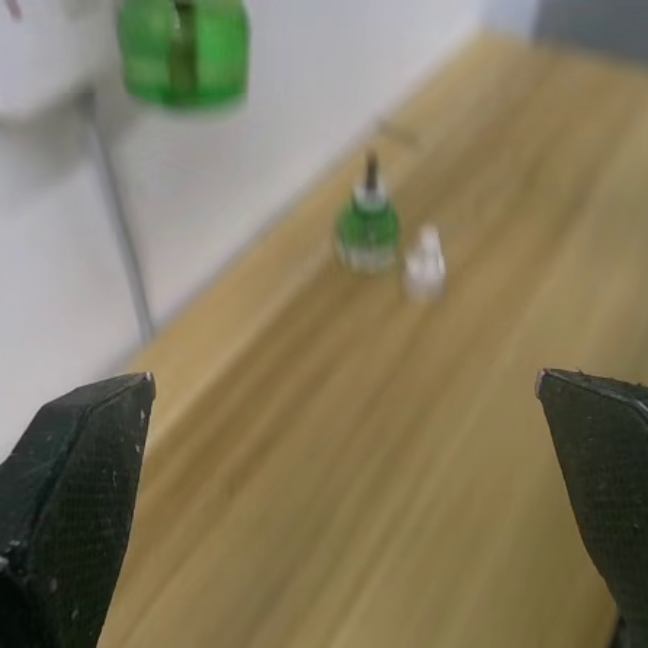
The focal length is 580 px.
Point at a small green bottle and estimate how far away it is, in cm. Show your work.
Pixel: (368, 224)
Endpoints: (367, 170), (367, 272)
Apparent span = 272 - 170 = 102 px
Real span ~ 7.3 cm
Distance from the camera = focal length * real span / apparent span = 580 * 7.3 / 102 = 41.5 cm
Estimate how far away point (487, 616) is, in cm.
27.4
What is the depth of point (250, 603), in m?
0.29
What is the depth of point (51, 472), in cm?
6.7
